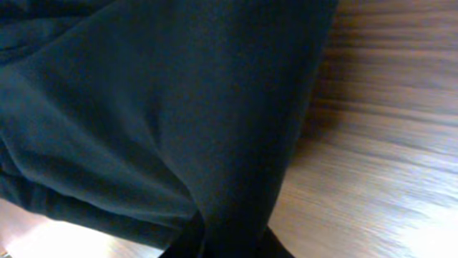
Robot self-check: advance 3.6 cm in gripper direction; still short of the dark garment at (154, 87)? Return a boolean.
True
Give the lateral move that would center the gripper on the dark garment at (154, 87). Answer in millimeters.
Left: 37 mm.
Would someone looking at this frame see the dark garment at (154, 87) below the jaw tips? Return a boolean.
False.
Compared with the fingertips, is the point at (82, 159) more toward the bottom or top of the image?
Top.
